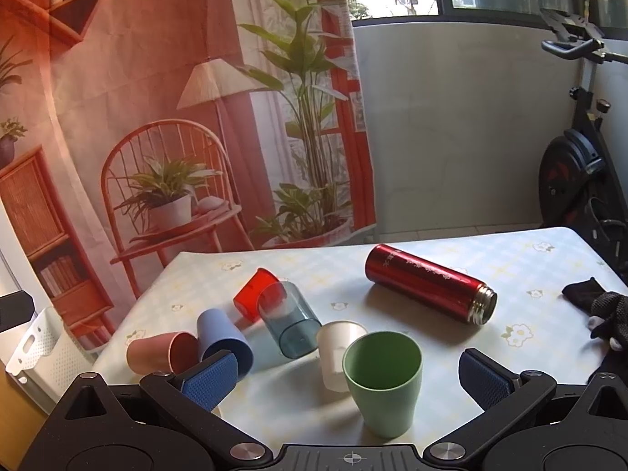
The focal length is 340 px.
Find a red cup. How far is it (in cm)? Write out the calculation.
Pixel: (255, 293)
Endpoints: (241, 314), (272, 274)
Apparent size = sqrt((272 - 241)^2 + (314 - 274)^2) = 51 px
Real size: about 7.8 cm
Depth = focal length * real size / apparent size = 340 * 7.8 / 51 = 52.0 cm
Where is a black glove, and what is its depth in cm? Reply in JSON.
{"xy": [619, 318], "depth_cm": 34.1}
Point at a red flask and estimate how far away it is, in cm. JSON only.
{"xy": [428, 282], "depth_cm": 45.4}
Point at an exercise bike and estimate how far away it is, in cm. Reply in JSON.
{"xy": [605, 173], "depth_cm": 83.9}
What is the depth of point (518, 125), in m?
1.28
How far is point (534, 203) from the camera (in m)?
1.47
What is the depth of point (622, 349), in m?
0.32
